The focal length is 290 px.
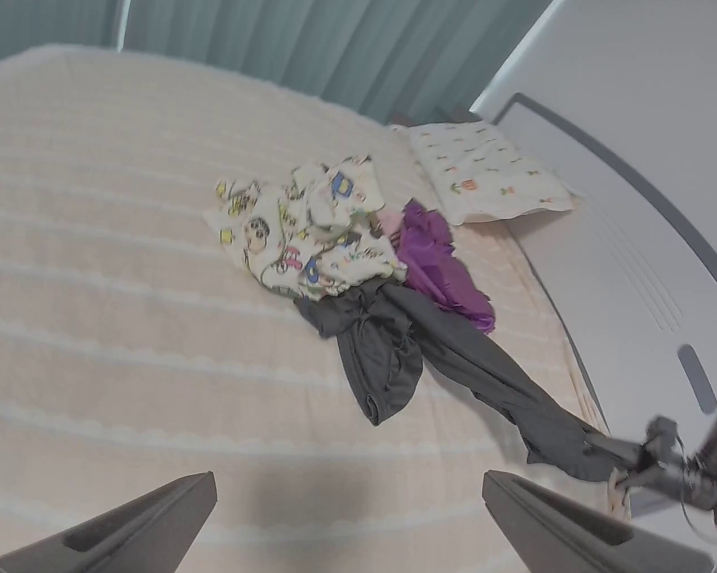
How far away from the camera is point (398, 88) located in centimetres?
140.7

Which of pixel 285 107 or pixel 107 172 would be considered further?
pixel 285 107

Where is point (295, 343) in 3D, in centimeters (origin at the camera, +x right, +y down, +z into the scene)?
(-7.1, 6.4, 32.3)

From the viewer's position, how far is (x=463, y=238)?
2.544 ft

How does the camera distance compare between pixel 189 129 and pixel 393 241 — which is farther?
pixel 189 129

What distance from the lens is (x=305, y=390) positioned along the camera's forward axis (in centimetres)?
29.0

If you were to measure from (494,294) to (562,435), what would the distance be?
1.330ft

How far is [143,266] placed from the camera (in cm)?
29.2

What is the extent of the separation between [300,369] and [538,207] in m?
0.820

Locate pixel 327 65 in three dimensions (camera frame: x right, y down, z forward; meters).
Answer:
(-0.136, -1.079, 1.263)

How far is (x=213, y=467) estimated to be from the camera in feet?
0.654

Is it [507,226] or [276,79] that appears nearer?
[507,226]

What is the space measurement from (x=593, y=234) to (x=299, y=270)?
82.7 centimetres

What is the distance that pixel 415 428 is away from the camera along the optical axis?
32.0 cm

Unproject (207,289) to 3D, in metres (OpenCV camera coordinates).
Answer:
(-0.173, 0.000, 0.314)

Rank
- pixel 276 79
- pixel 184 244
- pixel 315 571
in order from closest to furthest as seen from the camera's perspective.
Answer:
pixel 315 571
pixel 184 244
pixel 276 79

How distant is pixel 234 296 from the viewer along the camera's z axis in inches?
12.79

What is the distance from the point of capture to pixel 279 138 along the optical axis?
67.0cm

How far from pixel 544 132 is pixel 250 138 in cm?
100.4

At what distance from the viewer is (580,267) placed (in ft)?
2.354

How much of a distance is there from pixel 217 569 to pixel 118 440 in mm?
133

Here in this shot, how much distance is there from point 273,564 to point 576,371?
0.767 m

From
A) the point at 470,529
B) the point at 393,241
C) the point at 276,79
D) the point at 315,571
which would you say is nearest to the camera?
the point at 315,571
